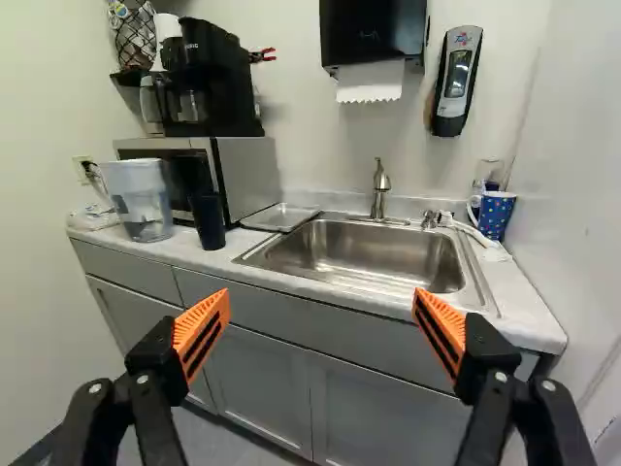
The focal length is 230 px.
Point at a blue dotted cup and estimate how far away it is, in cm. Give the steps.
Position in the image: (497, 203)
Edges: (481, 232), (495, 192)
Size in pixels = √((495 − 481)² + (232 − 192)²) = 42 px
True size ≈ 13.0 cm
Depth = focal length × true size / size in pixels = 230 × 13.0 / 42 = 71.2 cm
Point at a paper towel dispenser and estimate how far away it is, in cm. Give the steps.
Position in the image: (363, 31)
Edges: (321, 37), (426, 37)
Size in pixels = 426 − 321 = 105 px
True size ≈ 29.1 cm
Depth = focal length × true size / size in pixels = 230 × 29.1 / 105 = 63.7 cm
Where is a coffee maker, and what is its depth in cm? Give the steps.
Position in the image: (204, 89)
Edges: (155, 90), (249, 71)
Size in pixels = √((249 − 155)² + (90 − 71)²) = 96 px
True size ≈ 35.5 cm
Depth = focal length × true size / size in pixels = 230 × 35.5 / 96 = 85.1 cm
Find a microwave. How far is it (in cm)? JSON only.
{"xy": [236, 169], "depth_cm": 82.2}
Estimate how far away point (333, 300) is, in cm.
51.1
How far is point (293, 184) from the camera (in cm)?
113.1
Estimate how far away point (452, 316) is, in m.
0.14
